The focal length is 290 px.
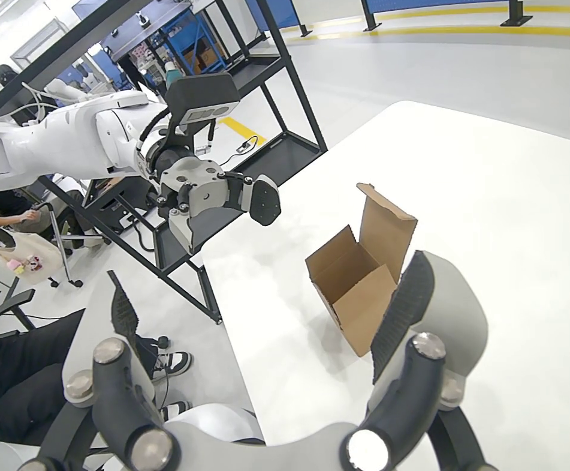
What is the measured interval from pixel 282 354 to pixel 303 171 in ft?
1.35

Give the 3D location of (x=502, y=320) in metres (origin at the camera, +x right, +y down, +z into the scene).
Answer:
(0.238, 0.095, 0.322)

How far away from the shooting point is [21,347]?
814 millimetres

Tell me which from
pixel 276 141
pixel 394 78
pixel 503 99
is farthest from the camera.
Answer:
pixel 394 78

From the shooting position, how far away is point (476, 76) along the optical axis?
171.9 cm

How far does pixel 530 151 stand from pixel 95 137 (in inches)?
25.75

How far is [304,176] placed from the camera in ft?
2.18

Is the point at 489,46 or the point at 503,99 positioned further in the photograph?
the point at 489,46

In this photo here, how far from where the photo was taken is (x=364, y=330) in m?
0.34

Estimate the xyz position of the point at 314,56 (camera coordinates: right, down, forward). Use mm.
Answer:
(297, -1885, 3131)

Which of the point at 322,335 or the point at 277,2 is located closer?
the point at 322,335

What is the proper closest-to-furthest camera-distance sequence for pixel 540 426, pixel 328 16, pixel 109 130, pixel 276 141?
pixel 540 426 < pixel 109 130 < pixel 276 141 < pixel 328 16

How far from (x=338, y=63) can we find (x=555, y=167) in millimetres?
2741

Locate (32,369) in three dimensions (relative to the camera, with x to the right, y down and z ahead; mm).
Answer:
(-754, 403, 800)

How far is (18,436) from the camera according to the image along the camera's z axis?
701mm

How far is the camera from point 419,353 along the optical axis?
0.243 feet

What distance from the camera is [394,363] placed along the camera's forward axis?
0.258 feet

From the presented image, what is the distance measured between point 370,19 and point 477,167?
3.00 metres

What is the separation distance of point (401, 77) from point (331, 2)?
157.3 cm

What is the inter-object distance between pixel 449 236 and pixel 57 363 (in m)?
1.08

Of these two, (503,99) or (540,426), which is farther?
(503,99)

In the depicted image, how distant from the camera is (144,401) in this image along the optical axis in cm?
6.8

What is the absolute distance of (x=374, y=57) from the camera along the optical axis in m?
2.48
